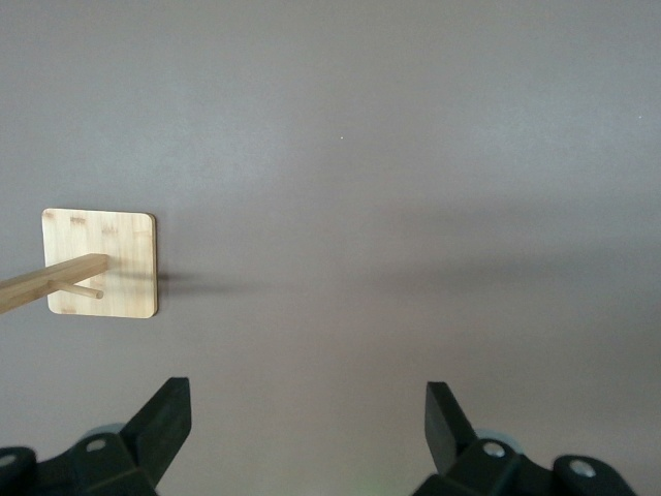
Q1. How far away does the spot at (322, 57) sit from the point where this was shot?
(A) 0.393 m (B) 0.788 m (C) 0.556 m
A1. (C) 0.556 m

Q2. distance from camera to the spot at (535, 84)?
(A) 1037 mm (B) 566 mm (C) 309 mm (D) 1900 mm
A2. (B) 566 mm

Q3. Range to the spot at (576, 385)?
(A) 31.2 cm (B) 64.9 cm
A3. (B) 64.9 cm

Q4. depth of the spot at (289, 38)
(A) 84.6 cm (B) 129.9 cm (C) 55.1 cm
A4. (C) 55.1 cm

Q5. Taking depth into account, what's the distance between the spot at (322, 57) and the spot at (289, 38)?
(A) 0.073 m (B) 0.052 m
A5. (B) 0.052 m

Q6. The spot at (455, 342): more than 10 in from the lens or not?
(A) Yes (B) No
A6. (A) Yes

